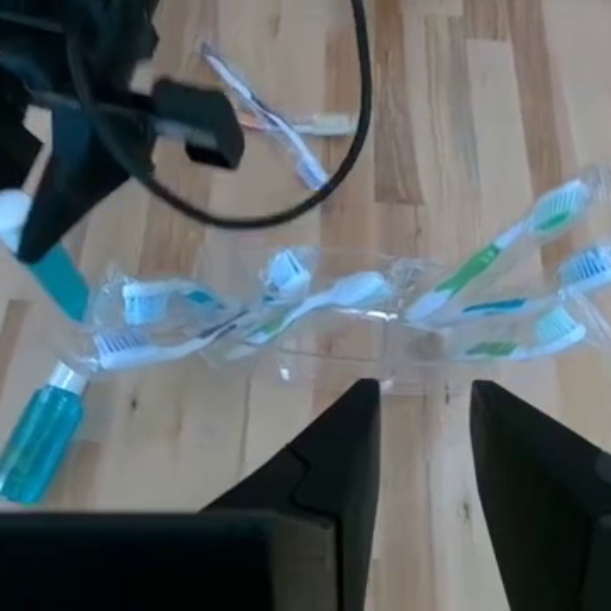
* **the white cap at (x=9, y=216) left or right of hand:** Left.
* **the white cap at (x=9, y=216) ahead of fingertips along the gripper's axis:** 16 cm.
